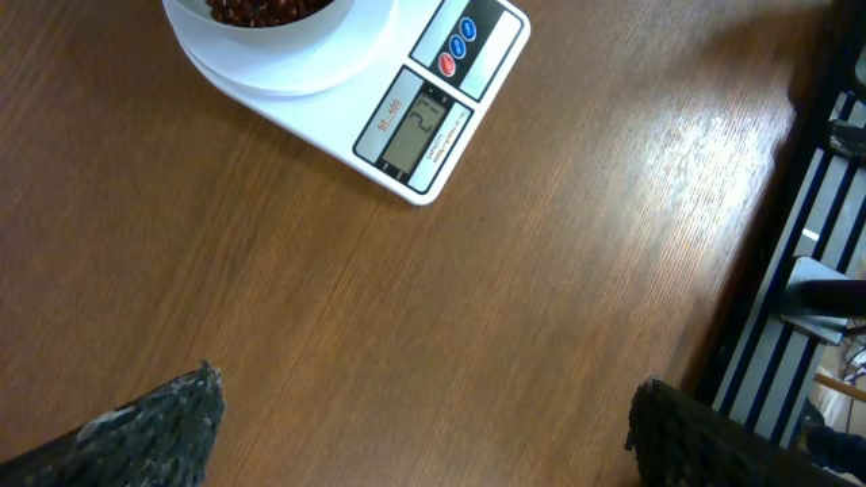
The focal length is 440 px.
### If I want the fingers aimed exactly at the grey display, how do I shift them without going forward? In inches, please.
0.2 inches to the left, 0.8 inches up

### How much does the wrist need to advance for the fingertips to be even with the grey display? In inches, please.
8.9 inches

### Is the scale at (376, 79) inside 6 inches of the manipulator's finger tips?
No

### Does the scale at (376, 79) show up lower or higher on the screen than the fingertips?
Higher

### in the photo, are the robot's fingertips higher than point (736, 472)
Yes

